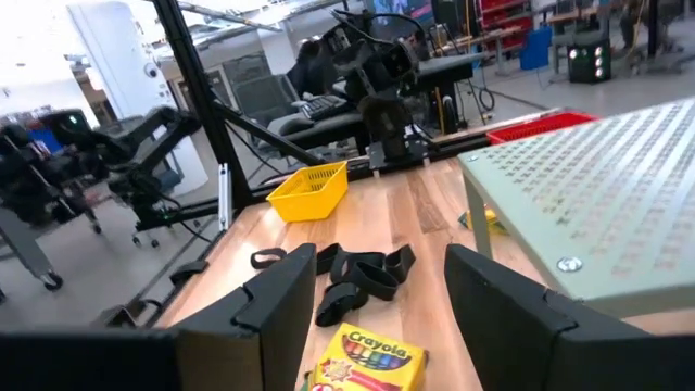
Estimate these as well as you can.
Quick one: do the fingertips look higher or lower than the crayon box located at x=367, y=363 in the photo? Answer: higher
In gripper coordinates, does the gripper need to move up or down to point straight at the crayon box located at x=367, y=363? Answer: down
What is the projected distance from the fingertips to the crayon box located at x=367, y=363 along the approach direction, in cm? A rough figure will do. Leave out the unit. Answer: 11
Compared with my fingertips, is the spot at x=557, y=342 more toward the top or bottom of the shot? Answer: bottom
